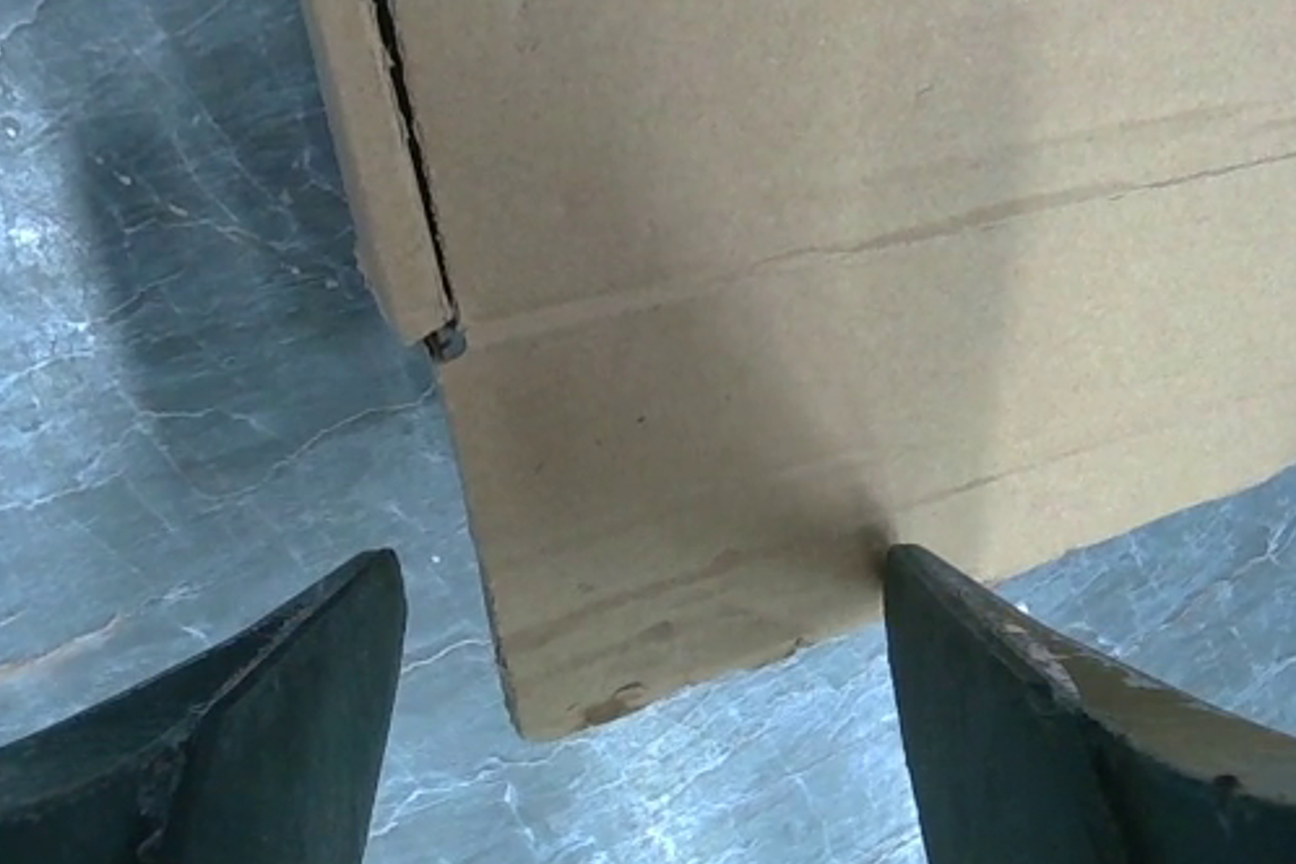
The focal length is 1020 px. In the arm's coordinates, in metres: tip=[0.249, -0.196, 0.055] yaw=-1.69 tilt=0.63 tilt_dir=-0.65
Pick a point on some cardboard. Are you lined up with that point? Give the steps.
Cardboard: at (969, 186)
Where the gripper would land if lowered straight down: (629, 569)
Gap right in the picture ~ 0.039 m
Gap up in the picture ~ 0.055 m
Picture right, in the arm's axes = (cos(yaw), sin(yaw)) = (cos(-1.69), sin(-1.69)) = (-0.119, -0.993)
Picture up, in the arm's axes = (-sin(yaw), cos(yaw)) = (0.993, -0.119)
Move = gap right * picture right + gap up * picture up = 0.039 * (-0.119, -0.993) + 0.055 * (0.993, -0.119) = (0.050, -0.045) m
Target = tip + move = (0.249, -0.196) + (0.050, -0.045) = (0.299, -0.241) m
Length of the move = sqrt(0.050**2 + (-0.045)**2) = 0.067 m
Lined up (within 0.02 m)? 0.067 >= 0.02, so no
